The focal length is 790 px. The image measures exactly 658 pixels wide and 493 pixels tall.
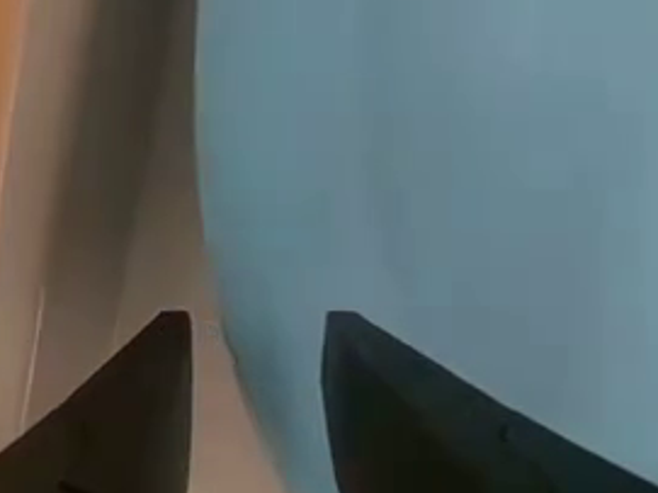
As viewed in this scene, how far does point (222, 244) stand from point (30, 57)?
41 mm

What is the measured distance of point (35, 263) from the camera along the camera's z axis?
0.12 meters

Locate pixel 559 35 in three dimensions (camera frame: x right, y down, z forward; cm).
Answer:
(3.4, -3.2, 12.6)

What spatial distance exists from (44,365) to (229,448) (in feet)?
0.12

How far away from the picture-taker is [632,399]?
146 millimetres

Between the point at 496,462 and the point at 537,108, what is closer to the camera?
the point at 496,462

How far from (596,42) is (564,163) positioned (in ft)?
0.06

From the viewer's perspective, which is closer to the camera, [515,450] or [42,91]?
[515,450]

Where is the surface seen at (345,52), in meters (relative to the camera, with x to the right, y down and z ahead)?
(0.002, -0.029, 0.118)

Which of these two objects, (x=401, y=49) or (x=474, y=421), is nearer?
(x=474, y=421)

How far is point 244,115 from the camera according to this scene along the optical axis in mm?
113

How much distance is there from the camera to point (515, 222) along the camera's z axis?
133mm

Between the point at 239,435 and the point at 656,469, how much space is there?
0.07 metres

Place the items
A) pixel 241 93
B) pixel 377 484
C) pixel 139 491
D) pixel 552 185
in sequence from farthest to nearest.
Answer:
pixel 552 185, pixel 241 93, pixel 377 484, pixel 139 491

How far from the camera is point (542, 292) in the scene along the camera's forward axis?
138 millimetres

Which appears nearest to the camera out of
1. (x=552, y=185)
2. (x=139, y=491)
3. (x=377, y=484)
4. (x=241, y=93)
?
(x=139, y=491)

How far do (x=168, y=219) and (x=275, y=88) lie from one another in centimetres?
2.8

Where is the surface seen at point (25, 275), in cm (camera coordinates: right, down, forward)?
(-5.0, 0.5, 12.3)

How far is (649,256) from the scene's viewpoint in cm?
14.1

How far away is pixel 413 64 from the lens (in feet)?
0.40

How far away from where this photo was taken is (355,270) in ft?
0.42

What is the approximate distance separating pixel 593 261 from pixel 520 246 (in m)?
0.01

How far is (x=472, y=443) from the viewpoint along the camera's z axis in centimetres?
7.2
